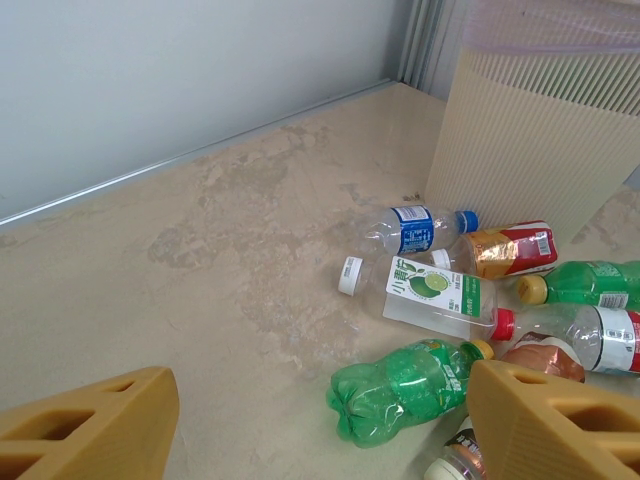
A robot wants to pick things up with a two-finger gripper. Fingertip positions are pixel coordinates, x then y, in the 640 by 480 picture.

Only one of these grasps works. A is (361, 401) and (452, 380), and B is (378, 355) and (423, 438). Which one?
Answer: B

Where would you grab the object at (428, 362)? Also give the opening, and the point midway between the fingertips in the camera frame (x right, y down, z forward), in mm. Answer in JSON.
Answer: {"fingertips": [[396, 346], [447, 431]], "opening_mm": 80, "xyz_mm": [89, 126, 331]}

